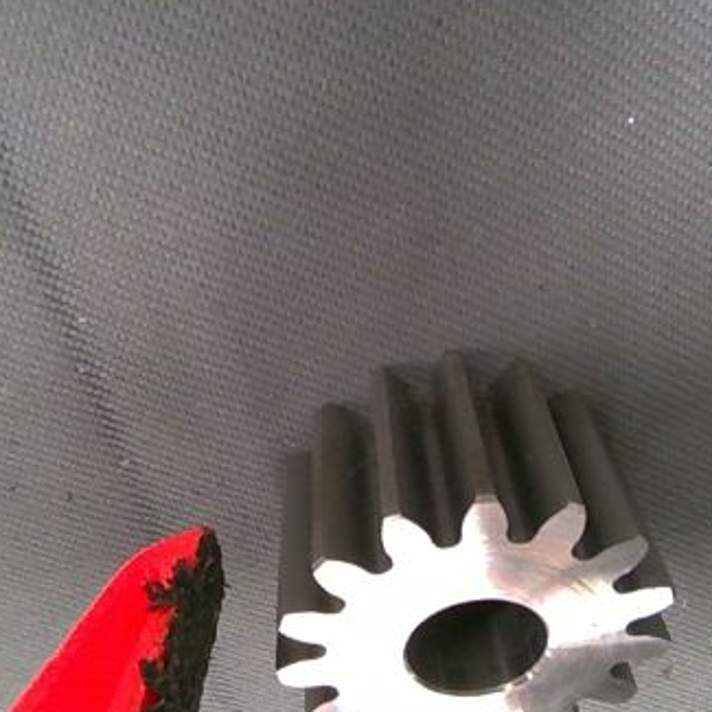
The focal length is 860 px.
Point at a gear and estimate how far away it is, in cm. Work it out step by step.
Pixel: (476, 583)
Edges: (278, 645), (620, 482)
Size in pixels = √((620 − 278)² + (645 − 482)²) = 379 px
True size ≈ 3.9 cm
Depth = focal length × true size ÷ size in pixels = 860 × 3.9 ÷ 379 = 8.8 cm
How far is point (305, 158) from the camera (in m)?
0.08
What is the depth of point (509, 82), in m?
0.08
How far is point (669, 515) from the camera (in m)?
0.11
